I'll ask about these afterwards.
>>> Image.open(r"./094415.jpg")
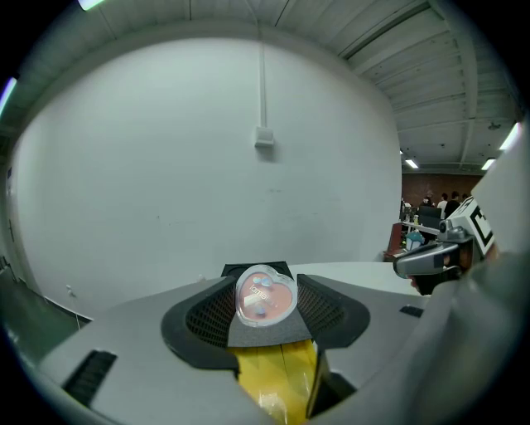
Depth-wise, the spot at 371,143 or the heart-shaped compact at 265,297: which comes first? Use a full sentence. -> Looking at the spot at 371,143 and the heart-shaped compact at 265,297, what sits nearer the lens is the heart-shaped compact at 265,297.
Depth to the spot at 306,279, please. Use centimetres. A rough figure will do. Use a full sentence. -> The estimated depth of the spot at 306,279 from the camera is 10 centimeters.
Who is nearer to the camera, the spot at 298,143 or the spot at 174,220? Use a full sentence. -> Between the spot at 298,143 and the spot at 174,220, the one more in the foreground is the spot at 174,220.
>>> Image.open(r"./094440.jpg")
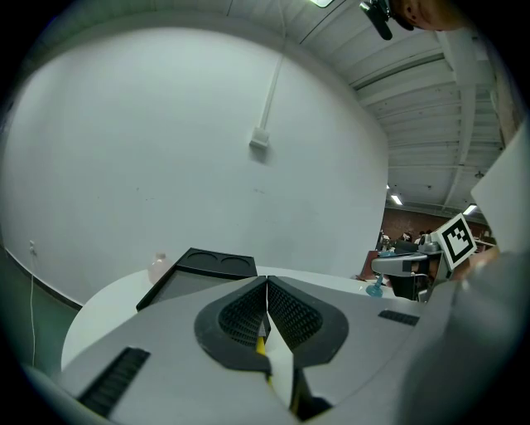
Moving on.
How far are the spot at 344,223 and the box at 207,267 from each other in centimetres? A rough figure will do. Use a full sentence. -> The distance of the spot at 344,223 from the box at 207,267 is about 111 centimeters.
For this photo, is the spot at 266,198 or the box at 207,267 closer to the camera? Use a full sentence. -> For the spot at 266,198 versus the box at 207,267, closer to the camera is the box at 207,267.
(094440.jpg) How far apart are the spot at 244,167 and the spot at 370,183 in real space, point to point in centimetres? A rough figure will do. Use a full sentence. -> The 3D distance between the spot at 244,167 and the spot at 370,183 comes to 142 centimeters.
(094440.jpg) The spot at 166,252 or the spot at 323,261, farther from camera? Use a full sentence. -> Of the spot at 166,252 and the spot at 323,261, the more remote from the camera is the spot at 323,261.
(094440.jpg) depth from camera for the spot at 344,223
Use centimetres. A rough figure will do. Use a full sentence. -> The distance from the camera to the spot at 344,223 comes out to 100 centimeters.
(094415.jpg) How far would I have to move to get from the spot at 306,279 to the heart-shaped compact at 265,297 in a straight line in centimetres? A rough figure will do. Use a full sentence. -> Taking depth into account, the spot at 306,279 and the heart-shaped compact at 265,297 are 4 centimeters apart.
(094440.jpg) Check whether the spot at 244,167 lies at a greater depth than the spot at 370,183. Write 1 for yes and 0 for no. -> 0
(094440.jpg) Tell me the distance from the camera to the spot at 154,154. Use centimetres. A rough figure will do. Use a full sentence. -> Measured from the camera, the spot at 154,154 is 43 centimeters away.
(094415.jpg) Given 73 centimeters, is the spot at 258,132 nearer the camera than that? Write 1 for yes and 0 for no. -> 1
